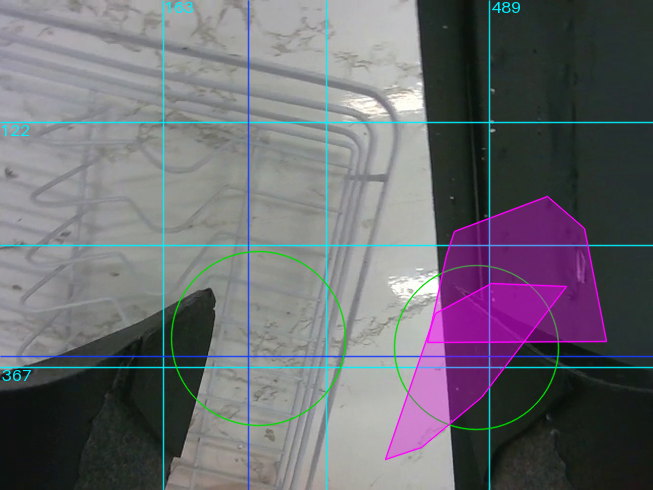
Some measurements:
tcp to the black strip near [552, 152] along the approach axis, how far 13.8 centimetres
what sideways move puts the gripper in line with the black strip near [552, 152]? 15.0 centimetres to the right
